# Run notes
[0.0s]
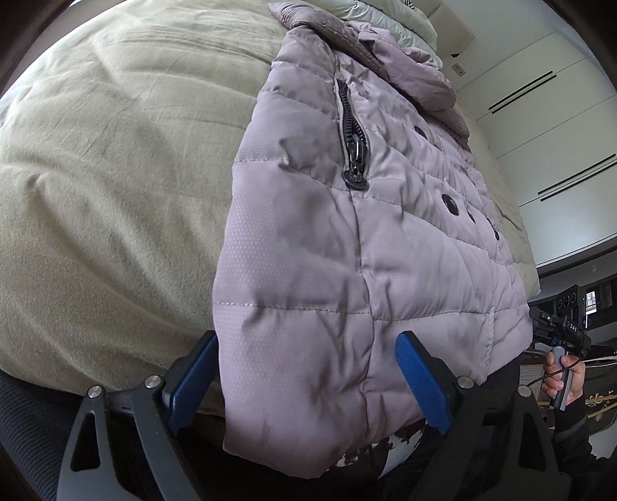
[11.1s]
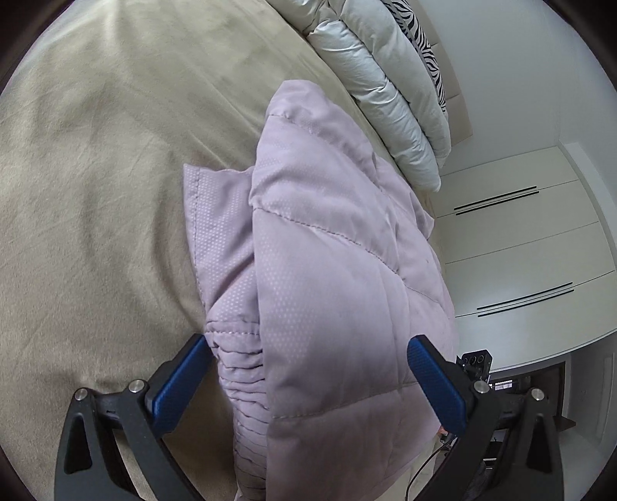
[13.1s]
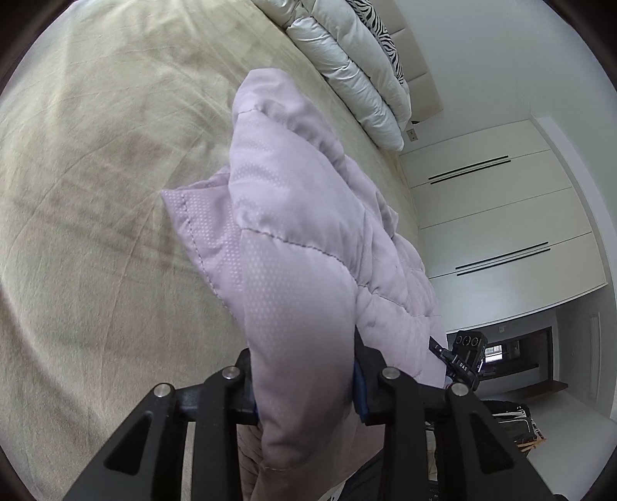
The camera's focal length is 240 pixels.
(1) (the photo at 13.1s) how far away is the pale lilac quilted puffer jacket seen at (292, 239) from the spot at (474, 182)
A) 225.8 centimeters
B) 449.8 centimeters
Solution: A) 225.8 centimeters
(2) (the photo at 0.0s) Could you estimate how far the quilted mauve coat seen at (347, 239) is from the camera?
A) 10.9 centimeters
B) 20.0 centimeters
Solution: A) 10.9 centimeters
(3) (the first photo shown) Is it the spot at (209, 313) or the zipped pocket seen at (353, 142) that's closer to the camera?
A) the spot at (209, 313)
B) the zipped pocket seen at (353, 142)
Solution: A) the spot at (209, 313)
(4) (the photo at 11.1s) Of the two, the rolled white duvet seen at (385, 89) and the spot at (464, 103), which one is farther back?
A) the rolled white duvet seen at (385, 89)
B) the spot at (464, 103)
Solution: B) the spot at (464, 103)
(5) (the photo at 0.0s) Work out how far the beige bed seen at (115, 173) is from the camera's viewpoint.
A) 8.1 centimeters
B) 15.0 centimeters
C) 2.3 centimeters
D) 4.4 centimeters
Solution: A) 8.1 centimeters
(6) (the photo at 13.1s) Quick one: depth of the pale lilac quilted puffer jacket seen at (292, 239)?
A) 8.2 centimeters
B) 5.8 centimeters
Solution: A) 8.2 centimeters
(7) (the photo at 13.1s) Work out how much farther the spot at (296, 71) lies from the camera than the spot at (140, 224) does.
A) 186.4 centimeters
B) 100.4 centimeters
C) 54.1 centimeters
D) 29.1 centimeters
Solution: D) 29.1 centimeters
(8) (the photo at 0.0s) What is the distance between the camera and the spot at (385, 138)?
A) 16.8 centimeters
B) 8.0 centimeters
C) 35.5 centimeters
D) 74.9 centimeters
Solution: A) 16.8 centimeters
